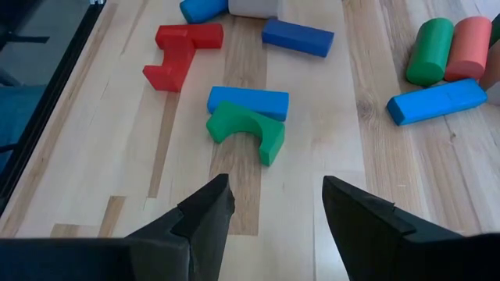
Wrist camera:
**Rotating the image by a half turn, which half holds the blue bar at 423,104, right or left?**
Left.

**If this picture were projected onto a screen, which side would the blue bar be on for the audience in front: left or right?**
Right.

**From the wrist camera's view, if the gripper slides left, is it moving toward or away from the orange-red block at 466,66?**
Away from.

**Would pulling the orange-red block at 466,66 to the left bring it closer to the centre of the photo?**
Yes.

